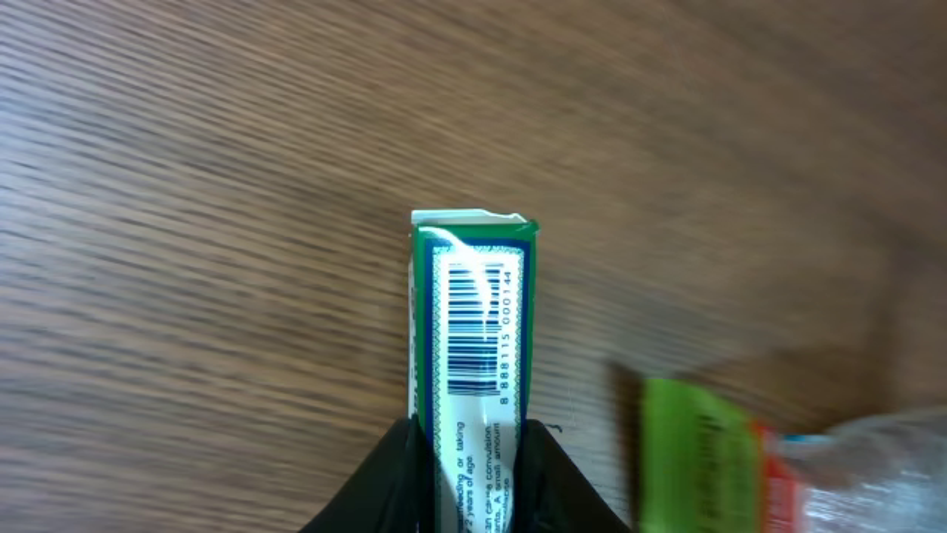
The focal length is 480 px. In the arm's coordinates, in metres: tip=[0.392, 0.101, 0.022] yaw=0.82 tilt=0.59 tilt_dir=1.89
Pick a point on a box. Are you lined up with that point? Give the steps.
Box: pixel (471, 338)
Where the gripper would land: (467, 441)
Gap right in the picture ≈ -0.005 m
Gap up in the picture ≈ 0.021 m
Picture right, in the arm's axes = (cos(yaw), sin(yaw)) = (cos(0.82), sin(0.82)) = (0.682, 0.731)
Picture up, in the arm's axes = (-sin(yaw), cos(yaw)) = (-0.731, 0.682)
Move = gap right * picture right + gap up * picture up = -0.005 * (0.682, 0.731) + 0.021 * (-0.731, 0.682) = (-0.019, 0.011) m
New position = tip + move = (0.392, 0.101) + (-0.019, 0.011) = (0.373, 0.112) m
Length of the move = sqrt((-0.019)^2 + 0.011^2) = 0.022 m
Lined up (within 0.02 m)? 0.022 >= 0.02, so no
